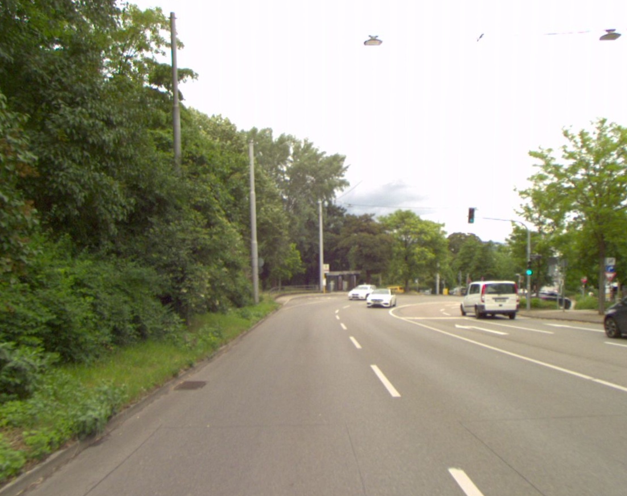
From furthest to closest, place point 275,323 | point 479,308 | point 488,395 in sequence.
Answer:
point 479,308, point 275,323, point 488,395

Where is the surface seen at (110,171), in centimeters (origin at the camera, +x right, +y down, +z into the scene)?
(-378, -139, 980)

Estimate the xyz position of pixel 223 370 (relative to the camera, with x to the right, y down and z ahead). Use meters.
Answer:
(-1.91, 2.61, 10.74)

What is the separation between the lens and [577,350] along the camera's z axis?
1272cm

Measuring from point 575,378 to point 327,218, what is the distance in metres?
65.4

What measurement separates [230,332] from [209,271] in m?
2.76

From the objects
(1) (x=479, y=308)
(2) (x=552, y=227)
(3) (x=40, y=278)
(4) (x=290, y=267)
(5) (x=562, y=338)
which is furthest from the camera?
(4) (x=290, y=267)

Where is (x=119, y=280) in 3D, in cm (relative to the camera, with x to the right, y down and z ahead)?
(-362, 62, 964)

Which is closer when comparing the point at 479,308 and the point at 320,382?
the point at 320,382

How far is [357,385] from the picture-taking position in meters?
8.84

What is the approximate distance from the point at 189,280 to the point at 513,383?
318 inches

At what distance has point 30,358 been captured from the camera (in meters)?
6.30

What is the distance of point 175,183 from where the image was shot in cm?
1233

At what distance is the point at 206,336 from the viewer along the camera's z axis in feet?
42.8

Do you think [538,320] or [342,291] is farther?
[342,291]

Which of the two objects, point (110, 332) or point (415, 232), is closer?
point (110, 332)

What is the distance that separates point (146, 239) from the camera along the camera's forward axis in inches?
504

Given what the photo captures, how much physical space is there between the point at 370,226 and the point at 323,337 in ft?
177

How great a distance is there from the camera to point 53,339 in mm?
6635

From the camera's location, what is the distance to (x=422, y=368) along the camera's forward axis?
10.6 metres

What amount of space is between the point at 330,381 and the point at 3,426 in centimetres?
555

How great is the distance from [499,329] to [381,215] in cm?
5858

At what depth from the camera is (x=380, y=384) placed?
8.93 meters
